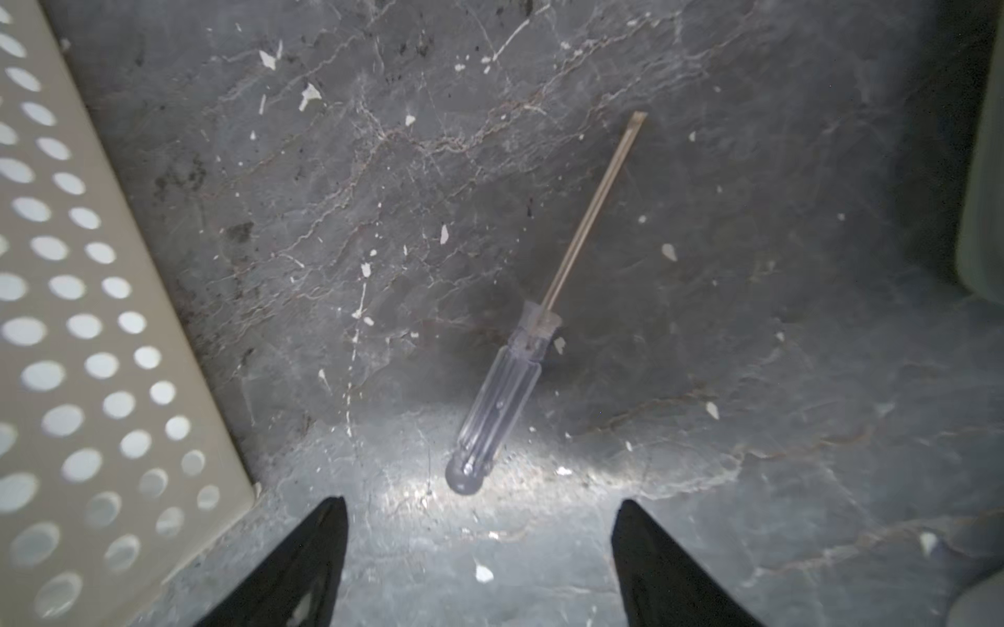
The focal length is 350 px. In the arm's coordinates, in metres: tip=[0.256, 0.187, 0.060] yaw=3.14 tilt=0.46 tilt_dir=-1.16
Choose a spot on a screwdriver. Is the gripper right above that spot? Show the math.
Screwdriver: at (500, 401)
Going straight down, the gripper lands at: (517, 439)
Offset right in the picture ≈ -0.007 m
Offset up in the picture ≈ 0.015 m
Picture right, in the arm's axes = (cos(yaw), sin(yaw)) = (cos(3.14), sin(3.14)) = (-1.000, 0.002)
Picture up, in the arm's axes = (-sin(yaw), cos(yaw)) = (-0.002, -1.000)
Move = offset right * picture right + offset up * picture up = -0.007 * (-1.000, 0.002) + 0.015 * (-0.002, -1.000) = (0.007, -0.015) m
New position = tip + move = (0.256, 0.187) + (0.007, -0.015) = (0.263, 0.172) m
Length of the move = sqrt(0.007^2 + (-0.015)^2) = 0.017 m
Lined up (within 0.02 m)? 0.017 < 0.02, so yes
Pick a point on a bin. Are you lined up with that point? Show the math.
Bin: at (81, 325)
Going straight down, the gripper lands at: (517, 439)
Offset right in the picture ≈ -0.153 m
Offset up in the picture ≈ 0.044 m
Picture right, in the arm's axes = (cos(yaw), sin(yaw)) = (cos(3.14), sin(3.14)) = (-1.000, 0.002)
Picture up, in the arm's axes = (-sin(yaw), cos(yaw)) = (-0.002, -1.000)
Move = offset right * picture right + offset up * picture up = -0.153 * (-1.000, 0.002) + 0.044 * (-0.002, -1.000) = (0.153, -0.044) m
New position = tip + move = (0.256, 0.187) + (0.153, -0.044) = (0.409, 0.143) m
Length of the move = sqrt(0.153^2 + (-0.044)^2) = 0.159 m
Lined up (within 0.02 m)? 0.159 >= 0.02, so no
